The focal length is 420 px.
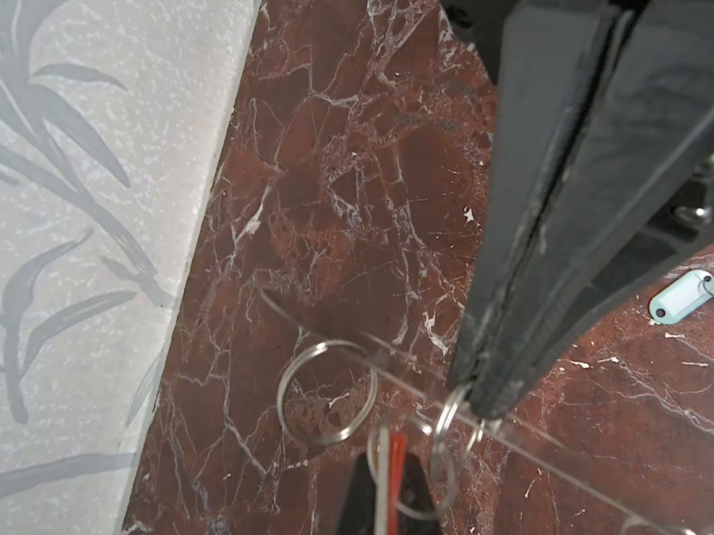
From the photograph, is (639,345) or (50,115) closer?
(639,345)

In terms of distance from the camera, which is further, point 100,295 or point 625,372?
point 100,295

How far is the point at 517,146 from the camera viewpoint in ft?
0.260

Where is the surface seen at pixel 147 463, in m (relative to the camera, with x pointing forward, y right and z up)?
(0.579, -0.267, -0.235)

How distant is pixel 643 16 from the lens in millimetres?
64

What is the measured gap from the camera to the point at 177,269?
2.084 ft

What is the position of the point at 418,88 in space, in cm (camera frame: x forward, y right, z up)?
(46.1, 7.1, 19.2)

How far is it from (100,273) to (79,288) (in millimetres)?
27

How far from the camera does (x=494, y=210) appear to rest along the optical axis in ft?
0.271

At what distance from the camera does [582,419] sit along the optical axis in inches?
12.62

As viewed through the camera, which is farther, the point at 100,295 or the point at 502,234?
the point at 100,295

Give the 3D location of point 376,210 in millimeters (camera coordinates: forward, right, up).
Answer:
(460, 24, 60)

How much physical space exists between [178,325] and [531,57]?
0.599 metres

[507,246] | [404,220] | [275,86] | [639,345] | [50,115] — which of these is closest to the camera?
[507,246]

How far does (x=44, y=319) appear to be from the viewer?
51.9 centimetres

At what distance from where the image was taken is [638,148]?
2.53 inches

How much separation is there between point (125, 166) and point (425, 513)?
1.978 ft

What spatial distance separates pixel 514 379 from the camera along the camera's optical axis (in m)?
0.085

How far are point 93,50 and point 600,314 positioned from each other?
62.0 centimetres

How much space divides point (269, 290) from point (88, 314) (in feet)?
0.762

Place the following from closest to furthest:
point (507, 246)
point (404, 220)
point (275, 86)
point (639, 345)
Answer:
point (507, 246) < point (639, 345) < point (404, 220) < point (275, 86)

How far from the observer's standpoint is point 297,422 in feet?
1.523
